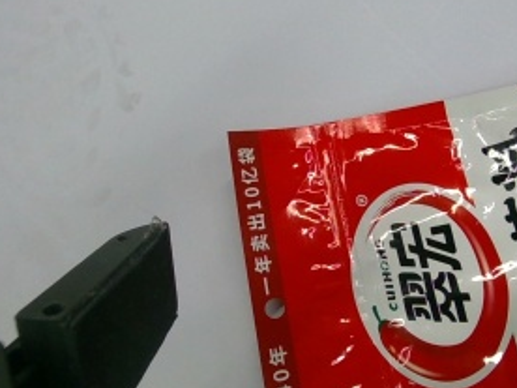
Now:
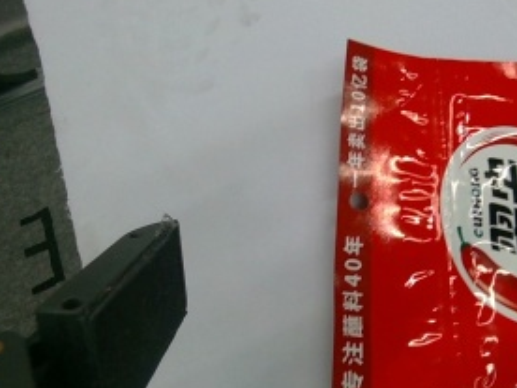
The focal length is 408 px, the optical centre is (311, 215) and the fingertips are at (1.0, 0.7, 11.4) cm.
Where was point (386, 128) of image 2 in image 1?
[286, 218]
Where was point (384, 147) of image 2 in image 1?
[288, 238]
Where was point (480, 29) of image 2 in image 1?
[365, 66]
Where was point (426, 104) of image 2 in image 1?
[320, 179]
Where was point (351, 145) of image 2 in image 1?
[255, 249]
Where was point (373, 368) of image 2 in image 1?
out of view
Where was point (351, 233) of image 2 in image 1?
[273, 344]
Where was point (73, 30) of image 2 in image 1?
out of view
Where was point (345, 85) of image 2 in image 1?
[236, 183]
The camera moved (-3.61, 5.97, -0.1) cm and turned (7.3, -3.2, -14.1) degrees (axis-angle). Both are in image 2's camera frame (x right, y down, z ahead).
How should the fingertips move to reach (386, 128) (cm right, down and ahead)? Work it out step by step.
Same point in image 1: (286, 218)
Lens distortion: small
Without the rotation = (286, 218) rotated by (-7.3, 3.2, 14.1) degrees = (302, 266)
Parallax in y = 266 - 128 = 138 px
Pixels from centre = 266 - 215 = 51 px
Depth = (focal length · move down - pixels from centre · move ahead) / parallax = (408 · 5.97 - 51 · (-0.1)) / 138 = (2435.76 - (-5.1)) / 138 = 2440.86 / 138 = 17.7 cm
Right of the camera = (x - centre x) · depth / focal length = (386 - 311) · 17.7 / 408 = 3.3 cm
Down from the camera = (y - centre y) · depth / focal length = (128 - 215) · 17.7 / 408 = -3.8 cm
From the fingertips = (right, down, depth) - fingertips = (3.3, -3.8, 17.7) - (1.0, 0.7, 11.4) = (2.3, -4.5, 6.3) cm
Would closing now pinch that exact spot? no
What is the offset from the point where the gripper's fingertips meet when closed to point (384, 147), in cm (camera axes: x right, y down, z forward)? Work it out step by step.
Same point in image 1: (288, 238)
Lens distortion: small
Without the rotation = (288, 238) rotated by (-7.3, 3.2, 14.1) degrees = (299, 287)
Parallax in y = 287 - 147 = 140 px
Pixels from centre = 287 - 215 = 72 px
Depth = (focal length · move down - pixels from centre · move ahead) / parallax = (408 · 5.97 - 72 · (-0.1)) / 140 = (2435.76 - (-7.2)) / 140 = 2442.96 / 140 = 17.4 cm
Right of the camera = (x - centre x) · depth / focal length = (384 - 311) · 17.4 / 408 = 3.1 cm
Down from the camera = (y - centre y) · depth / focal length = (147 - 215) · 17.4 / 408 = -2.9 cm
From the fingertips = (right, down, depth) - fingertips = (3.1, -2.9, 17.4) - (1.0, 0.7, 11.4) = (2.1, -3.6, 6.0) cm
Would closing now pinch that exact spot? no
